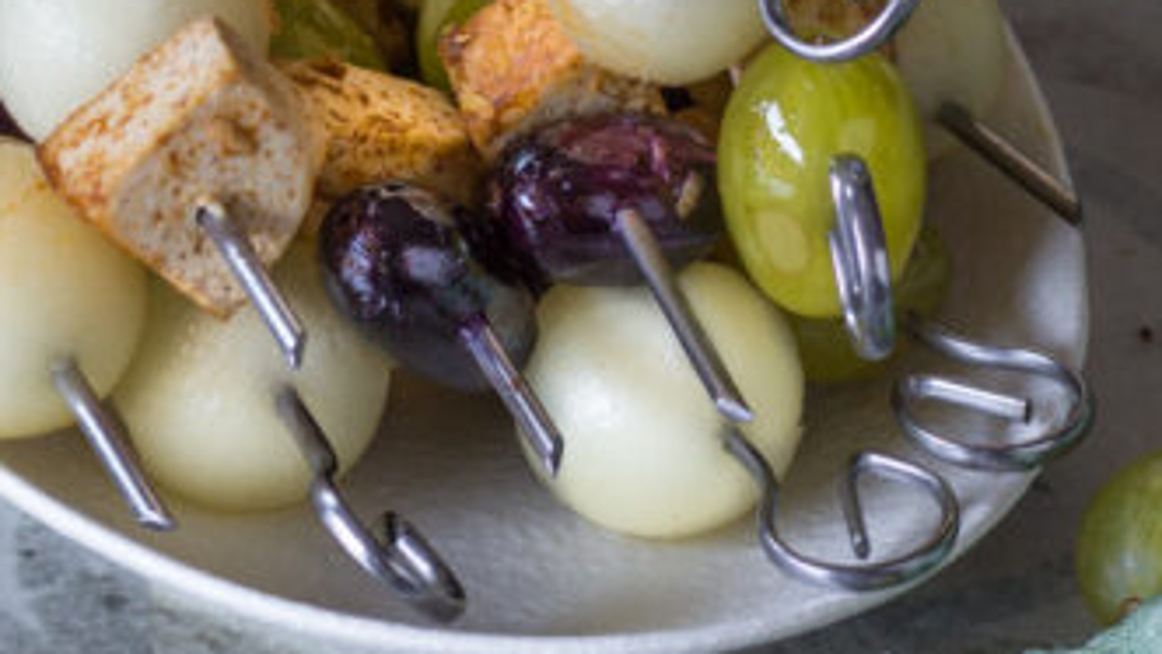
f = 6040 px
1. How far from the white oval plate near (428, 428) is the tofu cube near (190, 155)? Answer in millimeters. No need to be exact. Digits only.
69
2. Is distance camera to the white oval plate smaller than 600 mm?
No.
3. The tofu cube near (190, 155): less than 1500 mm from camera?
Yes.
